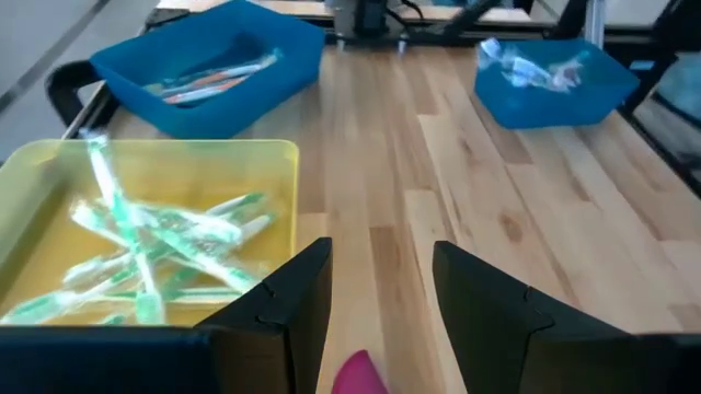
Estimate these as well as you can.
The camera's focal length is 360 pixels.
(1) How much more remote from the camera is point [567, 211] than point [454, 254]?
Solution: 30.8cm
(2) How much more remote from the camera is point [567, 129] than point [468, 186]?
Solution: 8.6cm
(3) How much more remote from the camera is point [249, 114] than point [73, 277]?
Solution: 15.3cm
